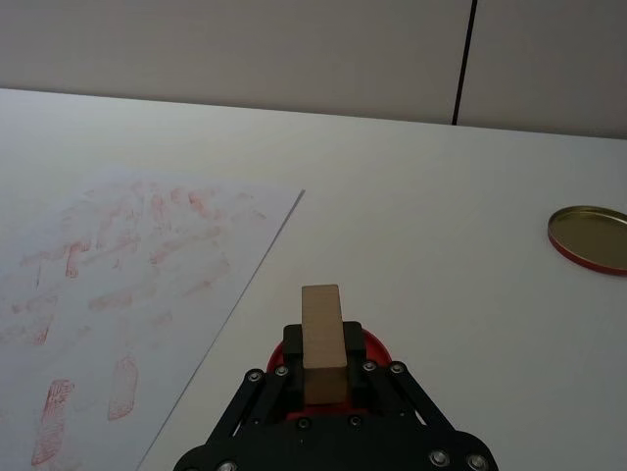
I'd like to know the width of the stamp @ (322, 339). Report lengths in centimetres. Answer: 1.8
